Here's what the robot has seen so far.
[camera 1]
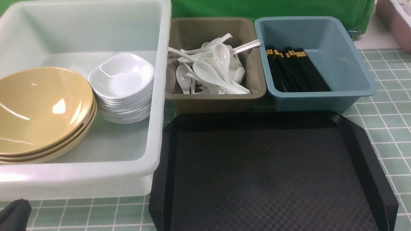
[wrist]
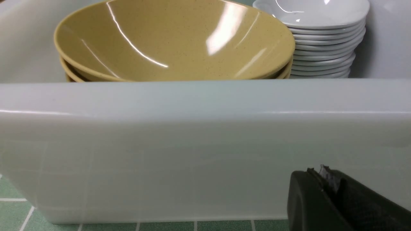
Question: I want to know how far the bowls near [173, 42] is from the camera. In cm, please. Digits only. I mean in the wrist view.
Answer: 36.6

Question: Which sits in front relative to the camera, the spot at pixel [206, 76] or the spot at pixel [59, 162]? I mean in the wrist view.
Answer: spot at pixel [59, 162]

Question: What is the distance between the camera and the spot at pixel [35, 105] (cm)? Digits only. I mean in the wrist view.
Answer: 14.7

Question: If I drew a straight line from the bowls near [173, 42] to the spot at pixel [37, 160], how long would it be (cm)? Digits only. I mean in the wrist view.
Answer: 23.6

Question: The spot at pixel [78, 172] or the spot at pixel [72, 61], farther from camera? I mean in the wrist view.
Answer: spot at pixel [72, 61]

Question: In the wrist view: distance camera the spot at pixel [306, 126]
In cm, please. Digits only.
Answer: 14.6

